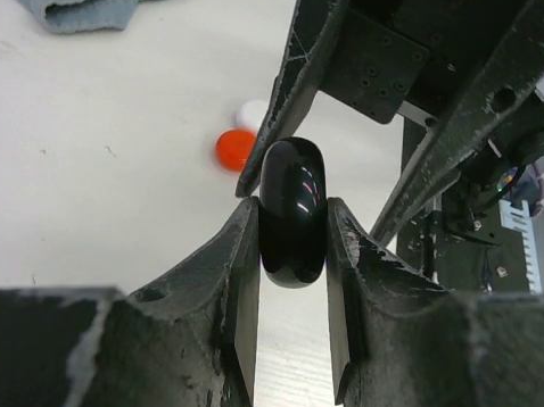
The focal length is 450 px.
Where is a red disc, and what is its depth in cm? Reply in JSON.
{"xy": [233, 147], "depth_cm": 45.9}
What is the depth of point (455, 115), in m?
0.158
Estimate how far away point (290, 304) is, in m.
0.398
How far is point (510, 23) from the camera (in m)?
0.153
